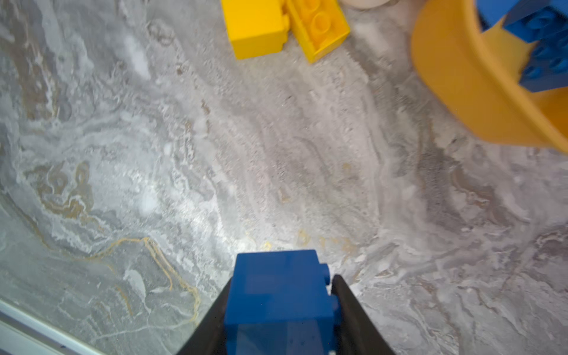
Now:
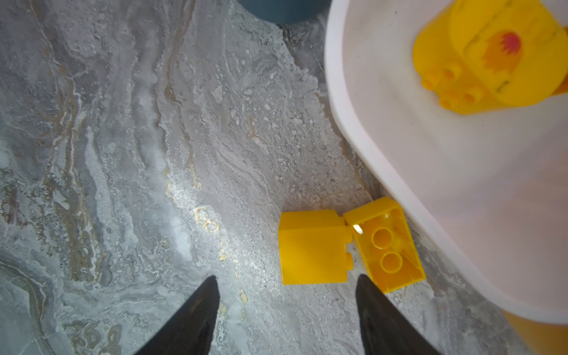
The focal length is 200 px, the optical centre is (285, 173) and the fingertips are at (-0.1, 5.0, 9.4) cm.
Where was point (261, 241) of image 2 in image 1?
[214, 49]
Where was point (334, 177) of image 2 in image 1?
out of view
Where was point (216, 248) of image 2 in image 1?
[173, 63]
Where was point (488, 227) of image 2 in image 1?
out of view
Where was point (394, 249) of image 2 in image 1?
[322, 12]
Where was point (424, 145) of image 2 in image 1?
out of view
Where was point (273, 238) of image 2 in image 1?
[224, 45]
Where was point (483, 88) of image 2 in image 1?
out of view
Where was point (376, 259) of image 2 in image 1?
[308, 21]
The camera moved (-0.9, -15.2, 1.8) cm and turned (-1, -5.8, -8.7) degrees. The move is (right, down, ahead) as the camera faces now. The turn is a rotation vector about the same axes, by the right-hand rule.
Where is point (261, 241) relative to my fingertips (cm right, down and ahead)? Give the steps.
Match in image 1: (214, 49)
Lens distortion: small
Without the rotation = (214, 49) rotated by (1, 5.8, 8.7) degrees = (255, 40)
Shift in y = 40 - 241 = -201 px
Pixels from centre = 40 - 173 = -133 px
Depth = (focal length * move down - pixels from centre * move ahead) / shift = (200 * (-15.2) - (-133) * 1.8) / (-201) = (-3040 - (-239.4)) / (-201) = -2800.6 / (-201) = 13.9 cm
Right of the camera ≈ -1.7 cm
Down from the camera ≈ 4.4 cm
From the fingertips = (right, down, depth) - fingertips = (-1.7, 4.4, 13.9) - (-0.1, 5.0, 9.4) = (-1.6, -0.6, 4.5) cm
Between the fingers? no
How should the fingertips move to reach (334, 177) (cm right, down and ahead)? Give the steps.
Match in image 1: out of view, so can't triangulate
Depth by eye ≈ 14.0 cm
Right of the camera = (x - centre x) * depth / focal length = (334 - 285) * 14.0 / 200 = 3.4 cm
Down from the camera = (y - centre y) * depth / focal length = (177 - 173) * 14.0 / 200 = 0.3 cm
From the fingertips = (right, down, depth) - fingertips = (3.4, 0.3, 14.0) - (-0.1, 5.0, 9.4) = (3.5, -4.7, 4.6) cm
Between the fingers? no
